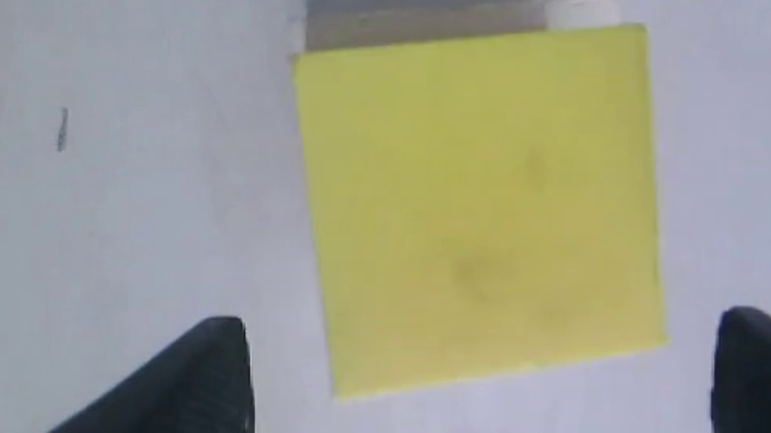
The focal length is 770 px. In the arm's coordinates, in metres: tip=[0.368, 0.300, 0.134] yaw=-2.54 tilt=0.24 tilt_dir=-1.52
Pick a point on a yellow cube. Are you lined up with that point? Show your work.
Yellow cube: pixel (482, 167)
Where the gripper would land: (470, 334)
Gap right in the picture ≈ 0.002 m
Gap up in the picture ≈ 0.029 m
Picture right, in the arm's axes = (cos(yaw), sin(yaw)) = (cos(-2.54), sin(-2.54)) = (-0.824, -0.566)
Picture up, in the arm's axes = (-sin(yaw), cos(yaw)) = (0.566, -0.824)
Move = gap right * picture right + gap up * picture up = 0.002 * (-0.824, -0.566) + 0.029 * (0.566, -0.824) = (0.015, -0.025) m
Goal = tip + move = (0.368, 0.300) + (0.015, -0.025) = (0.383, 0.275) m
Distance to move = sqrt(0.015^2 + (-0.025)^2) = 0.029 m
Lined up (within 0.02 m)? 0.029 >= 0.02, so no
